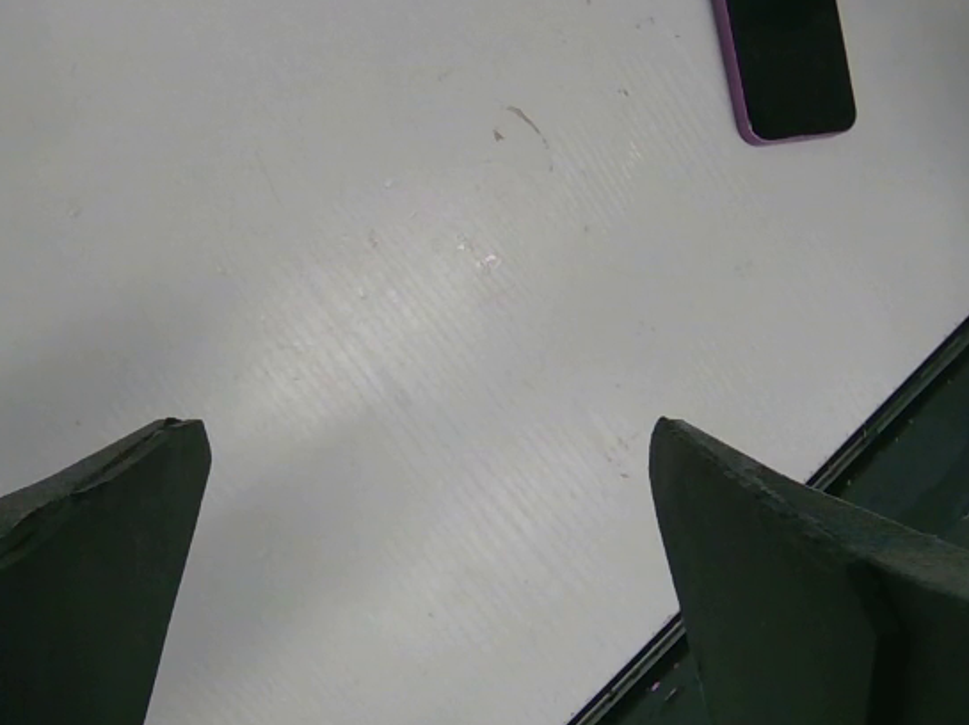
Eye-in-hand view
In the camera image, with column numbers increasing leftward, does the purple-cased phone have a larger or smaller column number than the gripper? smaller
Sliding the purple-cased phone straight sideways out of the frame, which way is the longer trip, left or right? left
